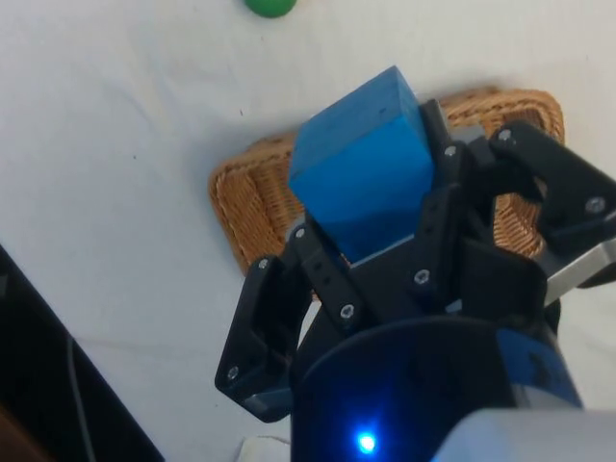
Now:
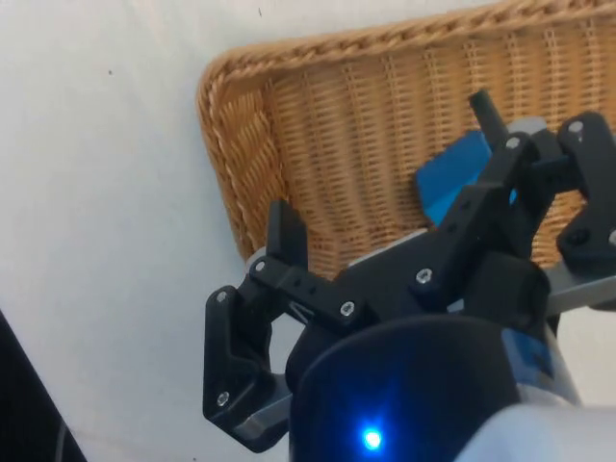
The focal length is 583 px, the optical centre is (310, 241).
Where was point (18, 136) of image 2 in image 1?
[68, 202]
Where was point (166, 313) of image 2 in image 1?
[187, 309]
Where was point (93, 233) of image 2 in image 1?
[129, 261]
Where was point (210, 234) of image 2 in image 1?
[216, 254]
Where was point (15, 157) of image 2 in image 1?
[66, 216]
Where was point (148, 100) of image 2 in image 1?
[164, 172]
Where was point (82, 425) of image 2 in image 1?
[128, 392]
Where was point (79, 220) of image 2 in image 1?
[117, 253]
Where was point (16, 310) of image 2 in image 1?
[72, 318]
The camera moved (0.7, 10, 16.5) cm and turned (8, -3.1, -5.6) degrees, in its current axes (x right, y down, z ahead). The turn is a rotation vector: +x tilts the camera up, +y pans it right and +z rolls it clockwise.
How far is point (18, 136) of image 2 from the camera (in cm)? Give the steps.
Match in image 1: (68, 202)
Lens distortion: small
Corrected for the turn = (68, 202) rotated by (-8, 3.1, 5.6) degrees = (106, 262)
Shift in y = 262 - 136 = 126 px
Pixels from centre = 262 - 241 = 21 px
Depth = (focal length * move down - pixels from centre * move ahead) / shift = (583 * 10 - 21 * 16.5) / 126 = (5830 - 346.5) / 126 = 5483.5 / 126 = 43.5 cm
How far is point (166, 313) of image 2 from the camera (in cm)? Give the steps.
Match in image 1: (187, 309)
Lens distortion: small
Corrected for the turn = (187, 309) rotated by (-8, 3.1, 5.6) degrees = (207, 381)
Shift in y = 381 - 313 = 68 px
Pixels from centre = 381 - 241 = 140 px
Depth = (focal length * move down - pixels from centre * move ahead) / shift = (583 * 10 - 140 * 16.5) / 68 = (5830 - 2310) / 68 = 3520 / 68 = 51.8 cm
